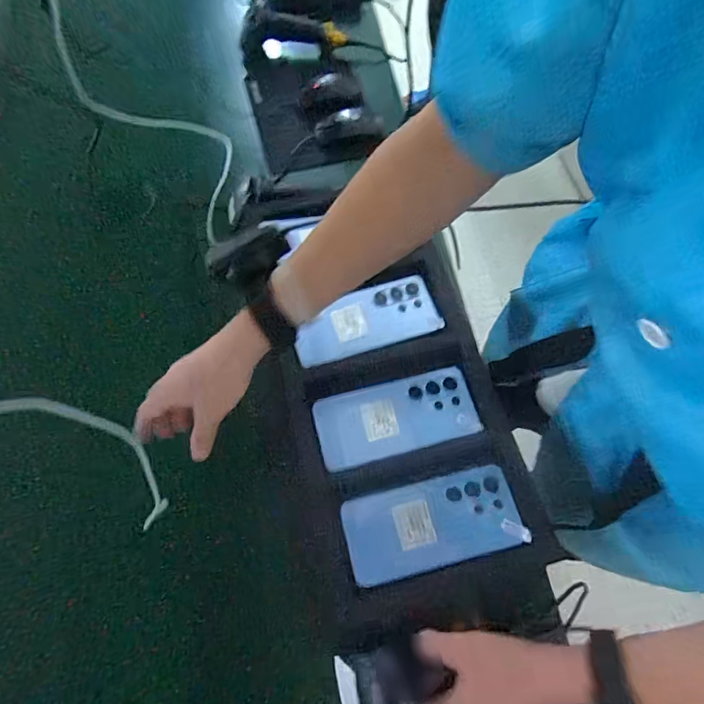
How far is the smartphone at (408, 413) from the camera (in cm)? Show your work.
Opposite edges: (317, 438), (470, 394)
Physical span across the line of sight ≈ 17.1 cm
Span in pixels = √((470 - 317)² + (438 - 394)²) = 159 px
Focal length ≈ 460 px
Distance from the camera = focal length · physical span / span in pixels = 460 · 17.1 / 159 = 49.5 cm
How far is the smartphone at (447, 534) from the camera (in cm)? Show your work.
Opposite edges: (348, 548), (515, 502)
Physical span across the line of sight ≈ 16.9 cm
Span in pixels = √((515 - 348)² + (548 - 502)²) = 173 px
Distance from the camera = focal length · physical span / span in pixels = 460 · 16.9 / 173 = 44.9 cm
